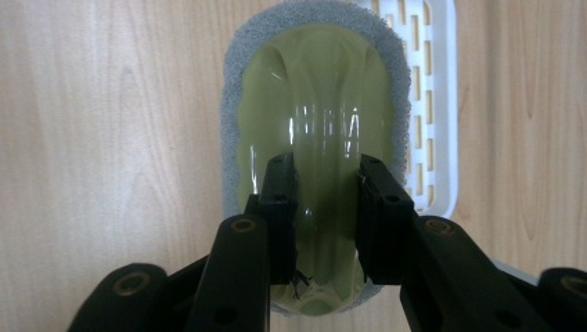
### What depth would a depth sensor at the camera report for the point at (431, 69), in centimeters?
19.5 cm.

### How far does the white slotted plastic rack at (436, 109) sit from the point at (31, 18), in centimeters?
23.8 cm.

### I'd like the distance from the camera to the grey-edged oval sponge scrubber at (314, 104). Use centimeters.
9.2 cm.

